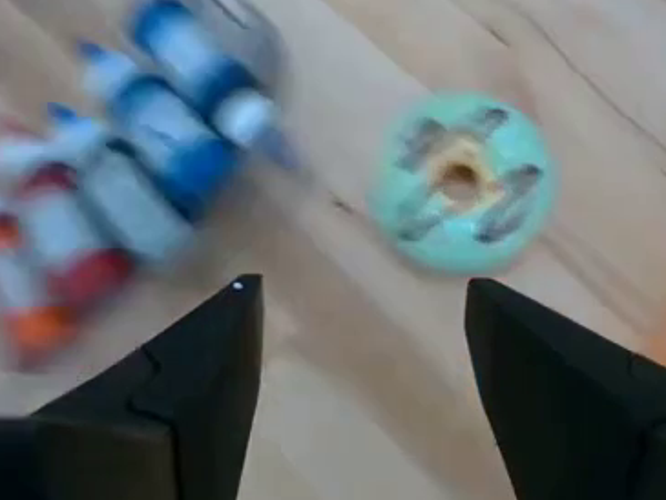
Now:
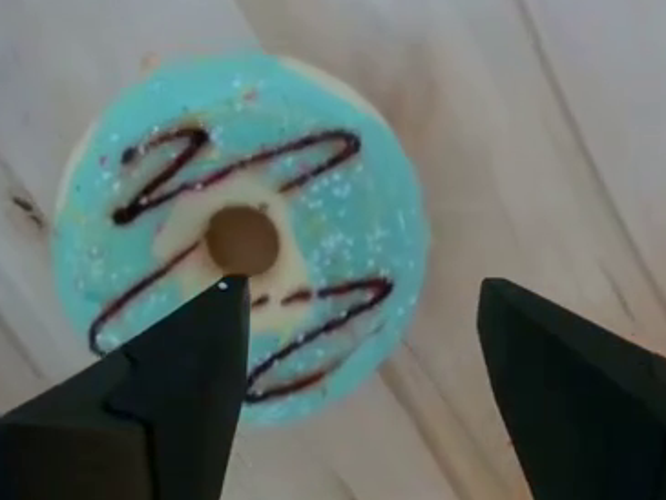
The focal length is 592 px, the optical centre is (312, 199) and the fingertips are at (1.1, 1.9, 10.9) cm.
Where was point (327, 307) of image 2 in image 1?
[513, 187]
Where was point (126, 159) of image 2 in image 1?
[408, 141]
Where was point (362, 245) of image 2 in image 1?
[520, 156]
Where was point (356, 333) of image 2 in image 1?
[531, 196]
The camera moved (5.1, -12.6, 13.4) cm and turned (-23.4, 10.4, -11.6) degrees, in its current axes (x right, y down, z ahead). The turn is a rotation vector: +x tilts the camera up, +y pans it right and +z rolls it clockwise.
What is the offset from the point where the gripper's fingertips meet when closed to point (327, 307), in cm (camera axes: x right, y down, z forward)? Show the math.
Same point in image 1: (513, 187)
Lens distortion: small
Without the rotation = (513, 187) rotated by (23.4, -10.4, 11.6) degrees = (433, -30)
Shift in y = -30 - 307 = -337 px
Pixels from centre = -30 - 199 = -229 px
Depth = (focal length * move down - pixels from centre * move ahead) / shift = (592 * (-12.6) - (-229) * 13.4) / (-337) = (-7459.2 - (-3068.6)) / (-337) = -4390.6 / (-337) = 13.0 cm
Right of the camera = (x - centre x) * depth / focal length = (327 - 312) * 13.0 / 592 = 0.3 cm
Down from the camera = (y - centre y) * depth / focal length = (307 - 199) * 13.0 / 592 = 2.4 cm
From the fingertips = (right, down, depth) - fingertips = (0.3, 2.4, 13.0) - (1.1, 1.9, 10.9) = (-0.8, 0.5, 2.1) cm
Between the fingers? no
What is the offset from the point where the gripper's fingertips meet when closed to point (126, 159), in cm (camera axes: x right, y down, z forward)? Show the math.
Same point in image 1: (408, 141)
Lens distortion: small
Without the rotation = (408, 141) rotated by (23.4, -10.4, 11.6) degrees = (342, -112)
Shift in y = -112 - 159 = -271 px
Pixels from centre = -112 - 199 = -311 px
Depth = (focal length * move down - pixels from centre * move ahead) / shift = (592 * (-12.6) - (-311) * 13.4) / (-271) = (-7459.2 - (-4167.4)) / (-271) = -3291.8 / (-271) = 12.1 cm
Right of the camera = (x - centre x) * depth / focal length = (126 - 312) * 12.1 / 592 = -3.8 cm
Down from the camera = (y - centre y) * depth / focal length = (159 - 199) * 12.1 / 592 = -0.8 cm
From the fingertips = (right, down, depth) - fingertips = (-3.8, -0.8, 12.1) - (1.1, 1.9, 10.9) = (-4.9, -2.7, 1.2) cm
Between the fingers? no
